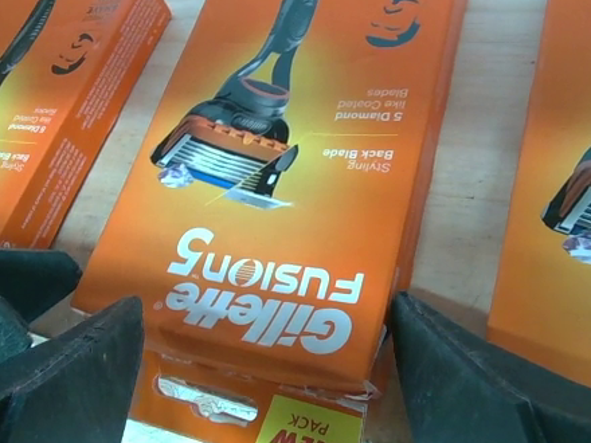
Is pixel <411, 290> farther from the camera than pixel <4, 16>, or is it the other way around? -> Pixel <4, 16> is further.
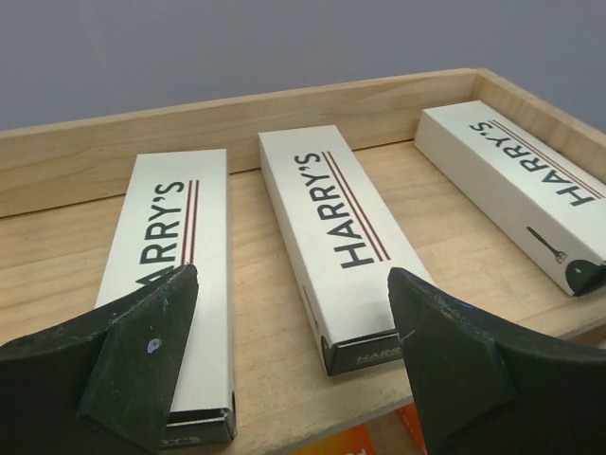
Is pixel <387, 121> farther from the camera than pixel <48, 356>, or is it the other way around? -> Pixel <387, 121> is further.
